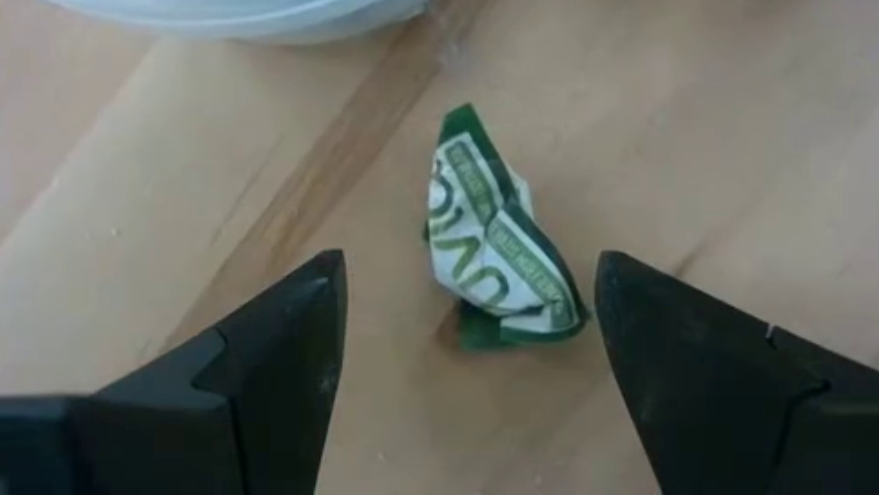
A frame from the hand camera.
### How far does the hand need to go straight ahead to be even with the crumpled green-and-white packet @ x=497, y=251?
1.0 cm.

